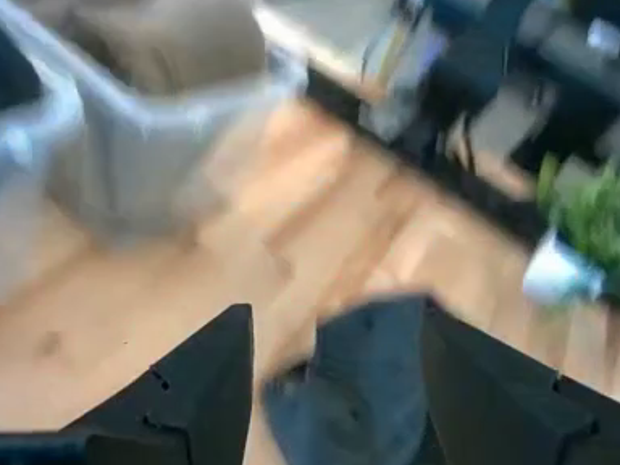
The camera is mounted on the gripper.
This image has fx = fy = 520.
distance camera to the spot at pixel 160,301: 39.5 centimetres
direct distance the spot at pixel 372,254–the spot at pixel 225,404: 46.9 centimetres
far object the spot at pixel 194,278 vs the spot at pixel 225,404: the spot at pixel 194,278
the spot at pixel 326,55 to the spot at pixel 478,139 dist: 26.7 centimetres
the spot at pixel 194,278 / the spot at pixel 360,231 distance: 20.1 centimetres
depth of the spot at pixel 372,254: 53.7 centimetres
depth reading for the spot at pixel 360,231: 55.5 centimetres
